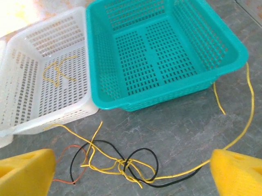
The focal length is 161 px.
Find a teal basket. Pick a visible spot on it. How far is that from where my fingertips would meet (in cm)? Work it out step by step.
Where the fingertips would meet: pixel (133, 156), depth ≈ 9.3 cm
Teal basket: pixel (164, 100), depth ≈ 33.8 cm
Ahead = object depth - fingertip depth = 33.8 - 9.3 = 24.5 cm
Right of the fingertips ≈ 6.6 cm
Down from the fingertips ≈ -2.8 cm
Distance = sqrt(ahead^2 + right^2 + down^2) = sqrt(24.5^2 + 6.6^2 + (-2.8)^2) = 25.5 cm
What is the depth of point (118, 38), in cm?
49.7
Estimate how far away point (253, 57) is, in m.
0.349
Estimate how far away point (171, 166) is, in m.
0.292
